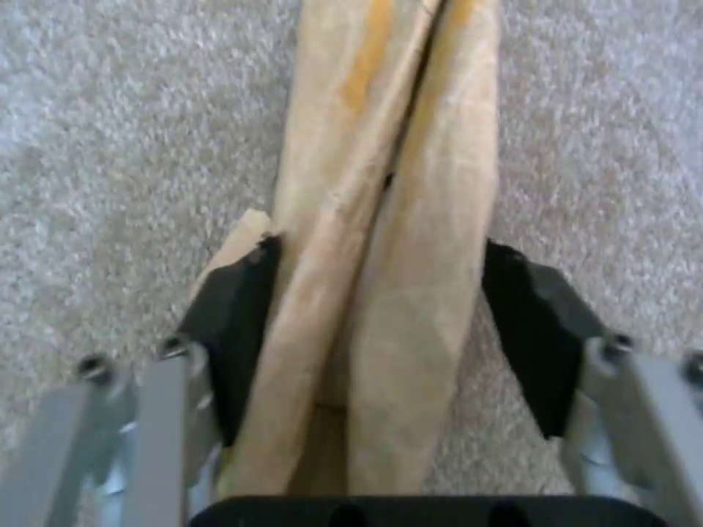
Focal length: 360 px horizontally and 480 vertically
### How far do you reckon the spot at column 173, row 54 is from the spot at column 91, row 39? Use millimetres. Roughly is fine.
29 millimeters

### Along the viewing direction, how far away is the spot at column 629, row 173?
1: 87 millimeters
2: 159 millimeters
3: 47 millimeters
2

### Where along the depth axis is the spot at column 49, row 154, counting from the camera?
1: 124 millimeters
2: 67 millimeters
1

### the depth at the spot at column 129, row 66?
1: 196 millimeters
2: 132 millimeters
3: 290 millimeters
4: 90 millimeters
2

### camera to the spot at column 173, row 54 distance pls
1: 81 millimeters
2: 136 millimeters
2

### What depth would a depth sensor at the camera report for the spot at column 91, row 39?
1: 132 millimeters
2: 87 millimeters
1

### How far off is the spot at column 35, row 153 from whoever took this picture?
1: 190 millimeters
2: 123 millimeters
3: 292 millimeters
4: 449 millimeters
2

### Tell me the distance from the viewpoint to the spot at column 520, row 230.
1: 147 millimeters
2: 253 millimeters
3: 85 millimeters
1

